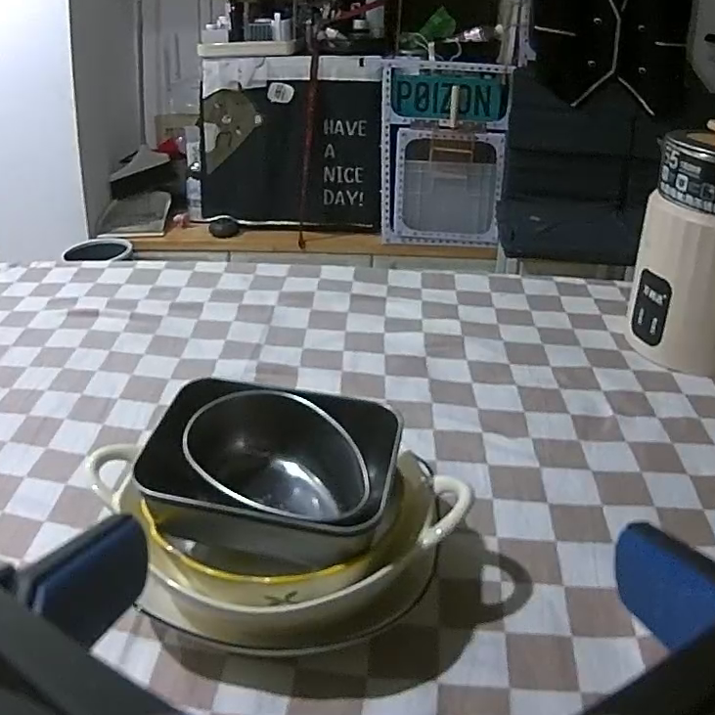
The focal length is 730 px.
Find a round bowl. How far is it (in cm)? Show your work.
Pixel: (266, 451)
Edges: (184, 430), (368, 474)
Size in pixels = √((368 − 184)² + (474 − 430)²) = 189 px
Real size ≈ 10.4 cm
Depth = focal length × real size ÷ size in pixels = 730 × 10.4 ÷ 189 = 40.2 cm
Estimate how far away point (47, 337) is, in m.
0.682
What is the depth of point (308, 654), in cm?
36.9
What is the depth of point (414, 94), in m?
2.090
